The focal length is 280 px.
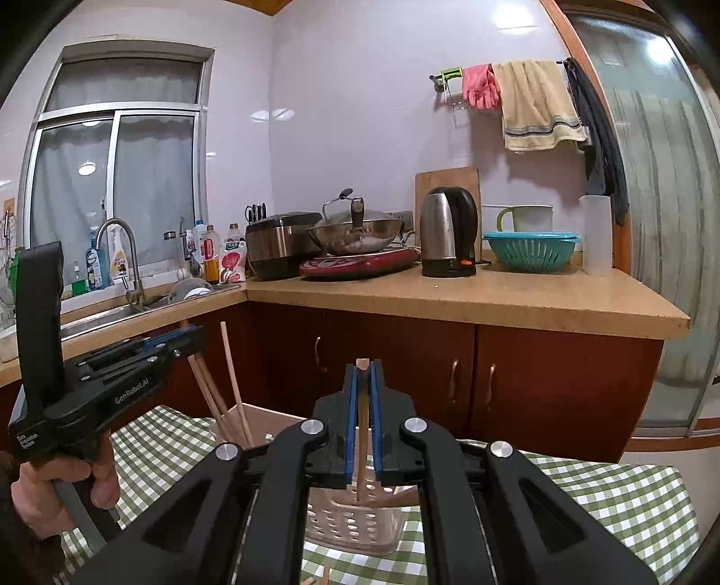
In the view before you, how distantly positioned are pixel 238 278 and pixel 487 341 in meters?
0.983

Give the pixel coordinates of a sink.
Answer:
(114, 314)

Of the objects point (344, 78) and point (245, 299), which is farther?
point (344, 78)

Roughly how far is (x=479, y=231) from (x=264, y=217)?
923 millimetres

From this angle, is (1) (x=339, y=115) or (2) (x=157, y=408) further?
(1) (x=339, y=115)

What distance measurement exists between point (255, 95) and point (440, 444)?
2005 millimetres

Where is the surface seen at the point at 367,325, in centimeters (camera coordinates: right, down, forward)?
(1.1, 4.8, 59.6)

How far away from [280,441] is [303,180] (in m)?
1.511

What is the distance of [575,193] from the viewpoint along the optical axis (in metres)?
0.665

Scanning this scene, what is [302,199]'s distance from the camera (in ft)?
4.617

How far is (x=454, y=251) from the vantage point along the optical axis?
0.642m

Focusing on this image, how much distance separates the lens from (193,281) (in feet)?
2.879

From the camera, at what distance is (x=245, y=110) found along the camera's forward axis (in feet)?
4.234

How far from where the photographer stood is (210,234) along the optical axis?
1098 millimetres

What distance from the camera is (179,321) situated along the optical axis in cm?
68.0

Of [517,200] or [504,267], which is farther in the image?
[517,200]

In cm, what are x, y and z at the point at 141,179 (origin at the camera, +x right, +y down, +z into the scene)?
(-121.9, -68.1, 103.6)

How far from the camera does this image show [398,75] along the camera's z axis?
90.5 centimetres
